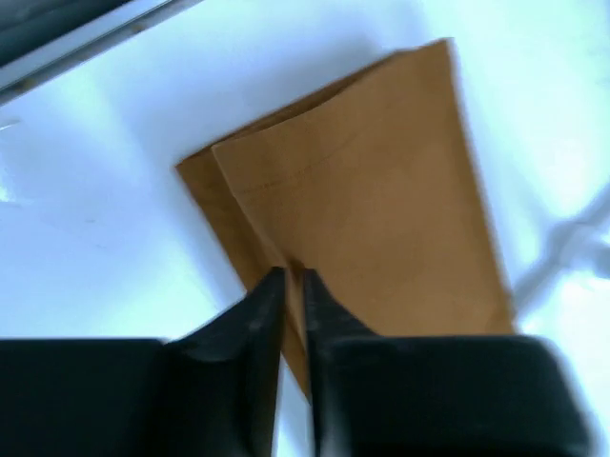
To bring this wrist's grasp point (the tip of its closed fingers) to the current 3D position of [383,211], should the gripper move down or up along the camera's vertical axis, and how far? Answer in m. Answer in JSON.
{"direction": "up", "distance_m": 0.031}

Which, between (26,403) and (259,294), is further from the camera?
(259,294)

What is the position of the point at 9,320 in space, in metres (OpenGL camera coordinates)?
(-0.172, -0.050, -0.213)

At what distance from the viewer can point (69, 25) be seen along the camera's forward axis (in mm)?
199

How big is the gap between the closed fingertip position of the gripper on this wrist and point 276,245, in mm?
67

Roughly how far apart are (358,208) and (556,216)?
0.712 feet

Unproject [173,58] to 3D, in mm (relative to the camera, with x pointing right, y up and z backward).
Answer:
(-77, 101, -212)

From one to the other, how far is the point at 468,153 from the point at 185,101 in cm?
20.2

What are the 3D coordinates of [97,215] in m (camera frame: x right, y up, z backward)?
(-0.123, 0.011, -0.217)

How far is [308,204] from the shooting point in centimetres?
22.1

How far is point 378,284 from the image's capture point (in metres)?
0.25

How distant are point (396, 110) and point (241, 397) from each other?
0.22m

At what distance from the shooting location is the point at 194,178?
0.741ft

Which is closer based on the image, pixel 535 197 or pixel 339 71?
pixel 339 71

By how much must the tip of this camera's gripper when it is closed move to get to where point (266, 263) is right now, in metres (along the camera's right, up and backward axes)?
(-0.020, -0.002, -0.086)

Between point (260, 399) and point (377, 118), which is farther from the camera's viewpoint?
point (377, 118)

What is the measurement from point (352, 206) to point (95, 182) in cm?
15.3

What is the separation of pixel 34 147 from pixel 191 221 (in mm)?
91

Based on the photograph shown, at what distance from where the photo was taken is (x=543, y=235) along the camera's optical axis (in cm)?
33.7

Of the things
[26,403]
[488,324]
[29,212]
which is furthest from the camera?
[488,324]

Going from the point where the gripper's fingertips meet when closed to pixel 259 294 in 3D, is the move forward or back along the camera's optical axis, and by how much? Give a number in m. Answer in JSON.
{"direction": "back", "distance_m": 0.039}

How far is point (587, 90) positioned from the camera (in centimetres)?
32.1

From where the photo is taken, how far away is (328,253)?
0.764 ft

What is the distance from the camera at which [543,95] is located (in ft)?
1.00

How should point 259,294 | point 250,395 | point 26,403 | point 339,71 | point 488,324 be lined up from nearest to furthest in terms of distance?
point 26,403 < point 250,395 < point 259,294 < point 339,71 < point 488,324

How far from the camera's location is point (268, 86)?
23.2 centimetres

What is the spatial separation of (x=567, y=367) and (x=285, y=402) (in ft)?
1.01
